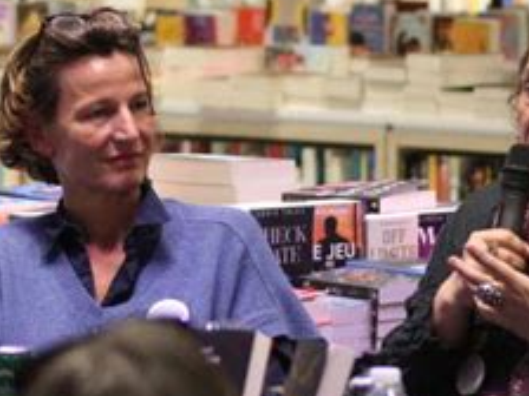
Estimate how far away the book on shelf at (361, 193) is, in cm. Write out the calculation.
Edge pixels: (282, 195), (436, 195)
Real size ≈ 31.1 cm
Size in pixels = 436 − 282 = 154 px
Focal length ≈ 3860 px
Depth = focal length × real size / size in pixels = 3860 × 31.1 / 154 = 779.5 cm
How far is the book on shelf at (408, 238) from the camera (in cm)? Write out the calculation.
Edge pixels: (364, 215), (452, 214)
Real size ≈ 17.4 cm
Size in pixels = √((452 − 364)² + (215 − 214)²) = 88 px
Depth = focal length × real size / size in pixels = 3860 × 17.4 / 88 = 763.2 cm
